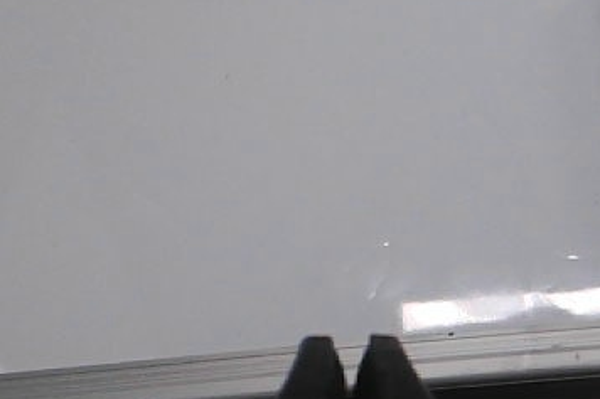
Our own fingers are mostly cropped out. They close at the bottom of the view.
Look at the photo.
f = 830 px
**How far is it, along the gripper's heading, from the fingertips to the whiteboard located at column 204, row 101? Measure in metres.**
0.255

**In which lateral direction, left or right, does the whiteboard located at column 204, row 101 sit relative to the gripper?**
left

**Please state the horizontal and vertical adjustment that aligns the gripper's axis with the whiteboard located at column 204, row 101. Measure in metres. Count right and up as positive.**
(-0.060, -0.032)

